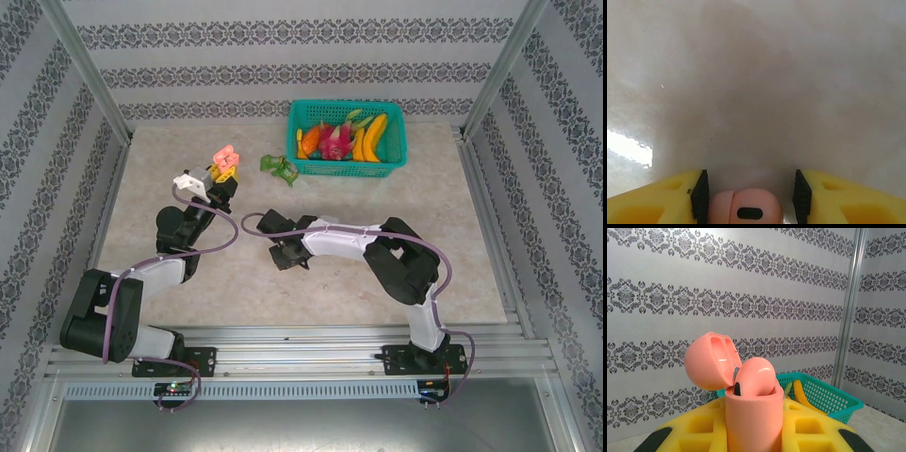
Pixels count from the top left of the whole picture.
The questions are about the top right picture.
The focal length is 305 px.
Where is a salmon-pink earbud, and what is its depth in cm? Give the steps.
Pixel: (745, 215)
Edges: (709, 220), (781, 220)
Size in pixels = 781 - 709 = 72 px
True size ≈ 2.1 cm
Distance = focal length · true size / size in pixels = 305 · 2.1 / 72 = 8.9 cm
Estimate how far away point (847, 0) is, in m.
0.085
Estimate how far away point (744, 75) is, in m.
0.088
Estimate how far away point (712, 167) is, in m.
0.093
